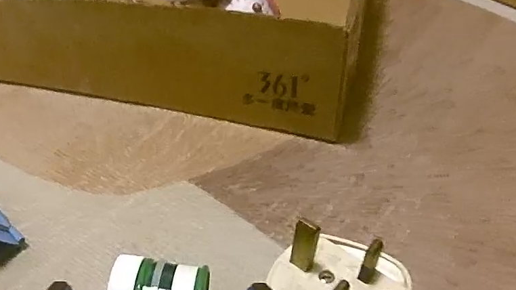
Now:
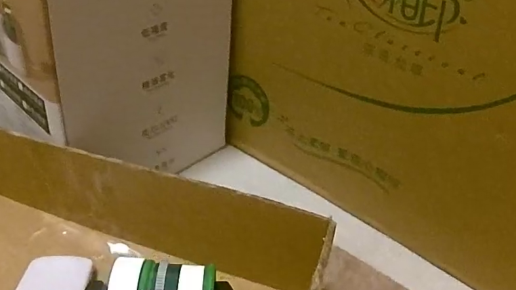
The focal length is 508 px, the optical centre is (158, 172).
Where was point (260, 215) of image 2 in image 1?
out of view
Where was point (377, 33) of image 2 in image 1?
out of view
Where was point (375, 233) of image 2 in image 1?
out of view
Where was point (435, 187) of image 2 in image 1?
out of view
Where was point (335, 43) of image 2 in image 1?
out of view
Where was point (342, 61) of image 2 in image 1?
out of view
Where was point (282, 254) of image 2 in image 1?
out of view
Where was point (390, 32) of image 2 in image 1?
out of view
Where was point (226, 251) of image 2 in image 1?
out of view
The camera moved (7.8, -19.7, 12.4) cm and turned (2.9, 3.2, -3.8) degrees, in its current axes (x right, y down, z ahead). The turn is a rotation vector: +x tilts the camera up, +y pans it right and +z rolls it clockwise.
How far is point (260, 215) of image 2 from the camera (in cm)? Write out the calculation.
Same point in image 1: out of view, so can't triangulate
Depth by eye ≈ 25.2 cm
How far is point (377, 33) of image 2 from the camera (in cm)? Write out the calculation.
Same point in image 1: out of view, so can't triangulate
Depth by eye ≈ 25.0 cm
